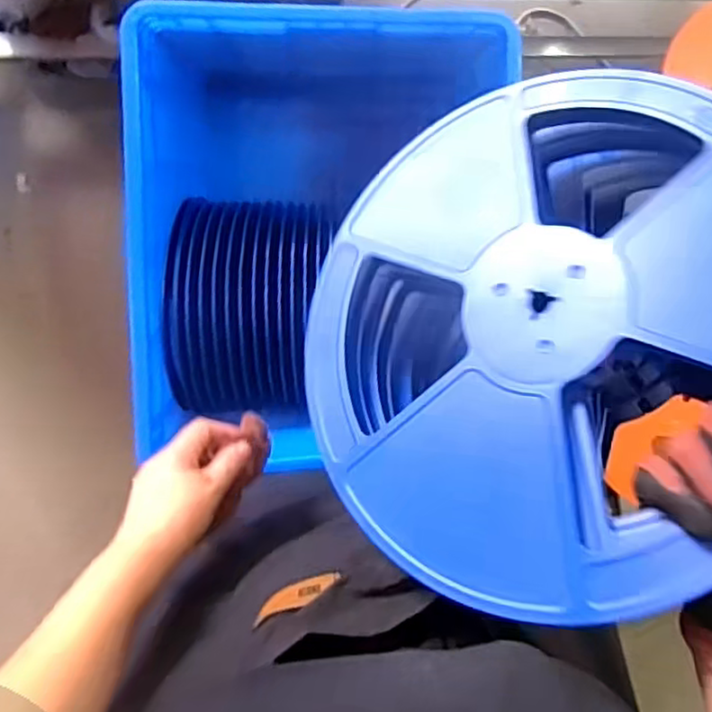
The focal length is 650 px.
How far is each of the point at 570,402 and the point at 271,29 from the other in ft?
2.22

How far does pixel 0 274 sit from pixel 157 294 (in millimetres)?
726

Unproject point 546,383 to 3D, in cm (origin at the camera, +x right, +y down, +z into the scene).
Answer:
(10.7, 1.4, 35.9)

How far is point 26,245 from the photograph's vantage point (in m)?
1.33

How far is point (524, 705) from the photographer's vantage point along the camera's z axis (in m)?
0.28

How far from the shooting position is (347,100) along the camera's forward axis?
115.4 centimetres

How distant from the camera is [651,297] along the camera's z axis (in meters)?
0.34

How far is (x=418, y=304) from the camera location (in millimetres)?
510

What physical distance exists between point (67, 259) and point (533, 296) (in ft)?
4.04

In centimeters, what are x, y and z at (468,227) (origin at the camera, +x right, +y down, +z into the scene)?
(7.4, -8.5, 41.2)

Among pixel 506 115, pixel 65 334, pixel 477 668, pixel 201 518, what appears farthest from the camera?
pixel 65 334

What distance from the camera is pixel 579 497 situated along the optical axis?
34.3 cm

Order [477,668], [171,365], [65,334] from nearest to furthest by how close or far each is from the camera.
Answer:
[477,668], [171,365], [65,334]

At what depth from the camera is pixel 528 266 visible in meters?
0.38

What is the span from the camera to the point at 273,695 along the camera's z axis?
0.970ft

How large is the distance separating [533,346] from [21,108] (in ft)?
3.97

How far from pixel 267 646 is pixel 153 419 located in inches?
21.17

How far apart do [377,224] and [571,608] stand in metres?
0.26

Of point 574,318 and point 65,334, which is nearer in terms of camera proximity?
point 574,318

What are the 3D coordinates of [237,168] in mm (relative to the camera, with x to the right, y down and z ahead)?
(-211, -347, 1202)

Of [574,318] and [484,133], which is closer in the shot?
[574,318]

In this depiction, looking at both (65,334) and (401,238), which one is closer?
(401,238)

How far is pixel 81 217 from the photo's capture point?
136.8 centimetres
